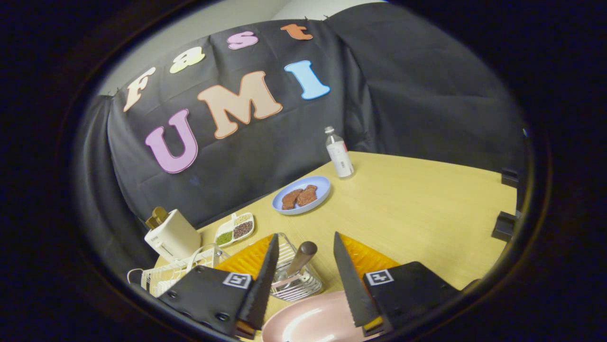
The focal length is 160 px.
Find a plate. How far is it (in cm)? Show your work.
Position in the image: (319, 181)
Edge pixels: (273, 208), (330, 183)
Size in the image = √((330 - 273)² + (208 - 183)²) = 62 px
Physical size ≈ 21.0 cm
Distance = focal length · physical size / size in the image = 160 · 21.0 / 62 = 54.2 cm
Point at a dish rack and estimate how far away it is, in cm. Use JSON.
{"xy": [304, 285], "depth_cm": 16.7}
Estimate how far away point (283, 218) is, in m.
0.449
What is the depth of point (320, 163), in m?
0.840
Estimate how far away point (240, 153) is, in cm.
68.2
